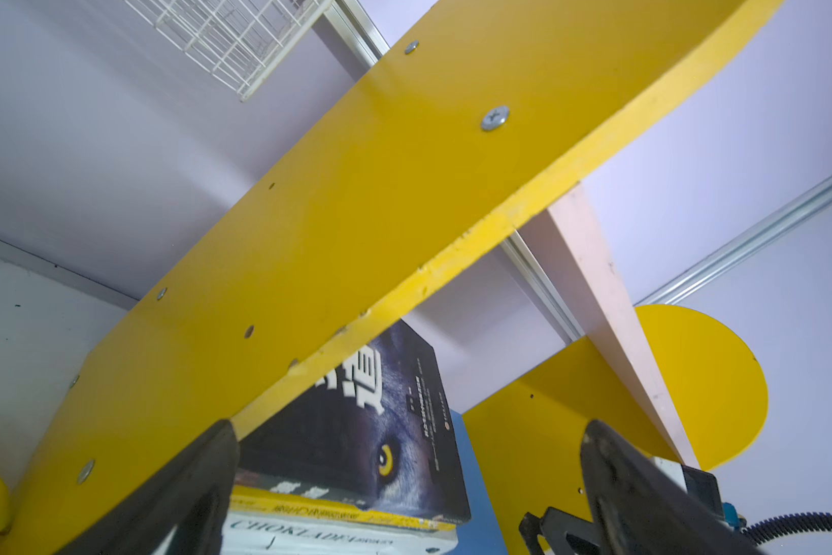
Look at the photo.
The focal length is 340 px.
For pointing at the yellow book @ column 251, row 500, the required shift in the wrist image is down.
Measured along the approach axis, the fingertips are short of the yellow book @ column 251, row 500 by 28 mm.
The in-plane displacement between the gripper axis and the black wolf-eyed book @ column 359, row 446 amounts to 32 mm left and 100 mm down.
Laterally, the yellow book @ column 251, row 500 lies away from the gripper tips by 75 mm left.
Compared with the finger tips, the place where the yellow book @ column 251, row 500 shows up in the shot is lower.
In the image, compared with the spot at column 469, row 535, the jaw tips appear higher.
